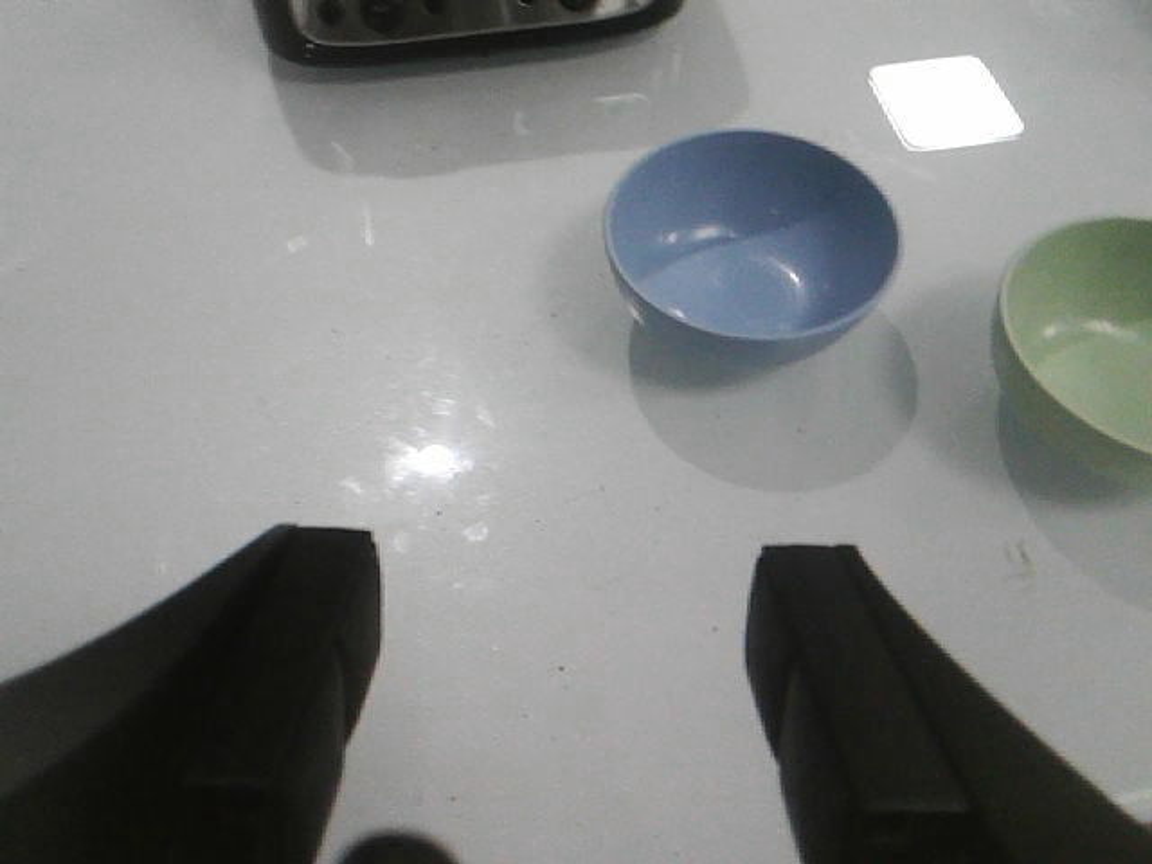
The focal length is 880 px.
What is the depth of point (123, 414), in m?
0.415
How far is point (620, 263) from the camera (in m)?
0.390
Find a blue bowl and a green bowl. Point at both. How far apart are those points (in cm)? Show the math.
Blue bowl: at (755, 236), depth ≈ 46.1 cm
Green bowl: at (1084, 351), depth ≈ 42.1 cm
Difference in the image plane ≈ 16.0 cm
Depth difference = 46.1 - 42.1 = 4.0 cm
Total distance = √(difference in the image plane² + depth difference²) = √(16.0² + 4.0²) = 16.5 cm
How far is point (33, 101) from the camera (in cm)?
54.5
